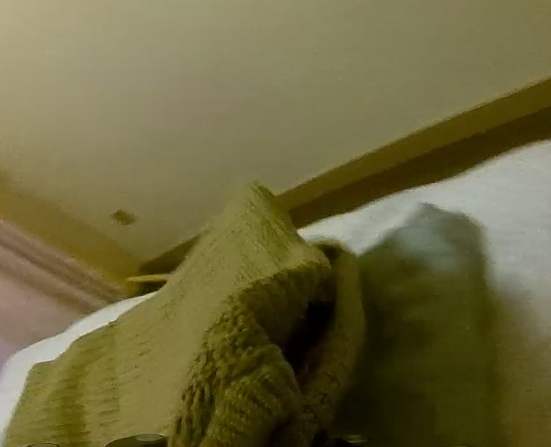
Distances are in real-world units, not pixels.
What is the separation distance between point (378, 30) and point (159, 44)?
56.8cm

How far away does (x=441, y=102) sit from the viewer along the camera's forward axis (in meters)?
1.18

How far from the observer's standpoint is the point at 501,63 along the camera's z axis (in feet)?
3.35

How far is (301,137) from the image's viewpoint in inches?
54.85

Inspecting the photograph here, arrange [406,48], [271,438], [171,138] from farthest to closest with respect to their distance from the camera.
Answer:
[171,138] → [406,48] → [271,438]

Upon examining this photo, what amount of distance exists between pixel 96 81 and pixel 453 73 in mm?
1005

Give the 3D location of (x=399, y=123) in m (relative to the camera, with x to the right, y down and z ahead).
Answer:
(0.345, -0.286, 1.272)

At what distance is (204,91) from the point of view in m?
1.31

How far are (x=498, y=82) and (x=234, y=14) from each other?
67.3 cm

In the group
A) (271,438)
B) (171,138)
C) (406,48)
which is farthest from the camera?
(171,138)

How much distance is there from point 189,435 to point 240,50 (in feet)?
3.95

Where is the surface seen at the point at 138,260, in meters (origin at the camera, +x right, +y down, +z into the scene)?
(-0.620, 0.161, 2.071)

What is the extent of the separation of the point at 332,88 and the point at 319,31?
0.603 ft

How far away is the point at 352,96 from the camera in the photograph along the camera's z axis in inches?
48.65

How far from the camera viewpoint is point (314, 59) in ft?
3.82

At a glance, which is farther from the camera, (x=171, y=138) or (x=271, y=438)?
(x=171, y=138)

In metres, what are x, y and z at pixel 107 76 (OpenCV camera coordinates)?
(-0.487, -0.454, 1.303)

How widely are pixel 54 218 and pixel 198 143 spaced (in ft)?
2.71

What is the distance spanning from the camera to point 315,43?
1.12m

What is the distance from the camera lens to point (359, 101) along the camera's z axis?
4.084 feet

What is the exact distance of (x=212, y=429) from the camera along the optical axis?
85mm

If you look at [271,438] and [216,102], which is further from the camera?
[216,102]

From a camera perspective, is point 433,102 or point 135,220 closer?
point 433,102
